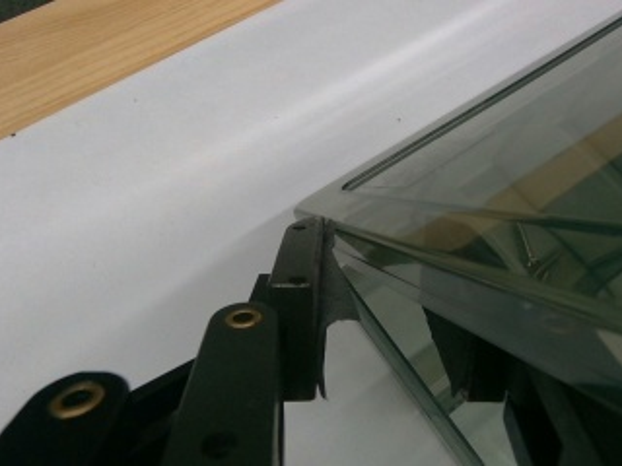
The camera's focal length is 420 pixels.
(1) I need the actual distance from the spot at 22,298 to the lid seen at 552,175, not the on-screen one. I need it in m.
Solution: About 0.236 m apart.
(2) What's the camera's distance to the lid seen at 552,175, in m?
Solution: Roughly 0.189 m from the viewpoint.
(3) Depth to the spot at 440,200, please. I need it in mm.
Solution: It's 182 mm away.
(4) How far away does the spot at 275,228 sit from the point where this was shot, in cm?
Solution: I'd say 18.5 cm.
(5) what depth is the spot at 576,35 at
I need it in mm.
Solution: About 223 mm.
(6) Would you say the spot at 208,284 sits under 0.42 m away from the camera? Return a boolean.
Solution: True
